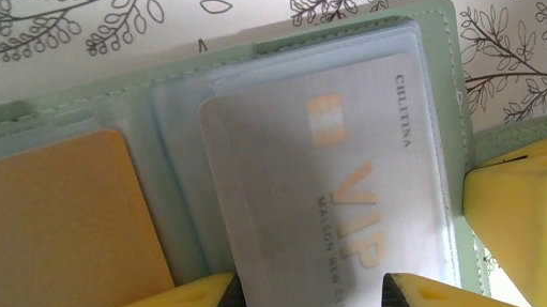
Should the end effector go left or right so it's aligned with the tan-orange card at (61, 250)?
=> left
